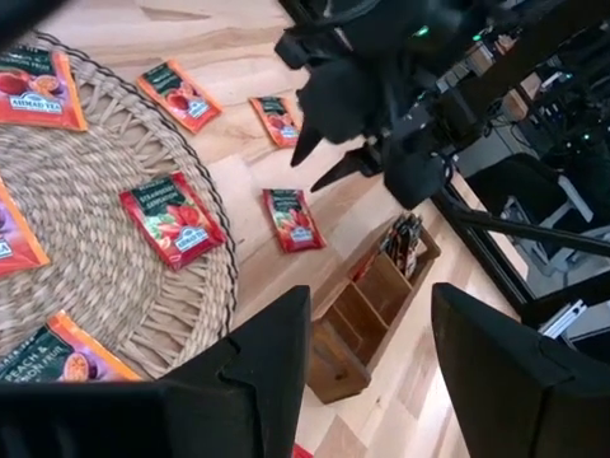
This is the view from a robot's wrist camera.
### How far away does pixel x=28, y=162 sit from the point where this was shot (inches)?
~12.1 inches

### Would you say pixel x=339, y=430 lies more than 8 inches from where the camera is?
yes

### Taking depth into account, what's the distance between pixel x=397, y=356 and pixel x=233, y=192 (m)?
~0.261 metres

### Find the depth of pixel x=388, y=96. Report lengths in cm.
~30.5 centimetres

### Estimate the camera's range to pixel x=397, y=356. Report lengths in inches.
~18.4 inches

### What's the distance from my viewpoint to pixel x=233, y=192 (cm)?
~43.0 centimetres

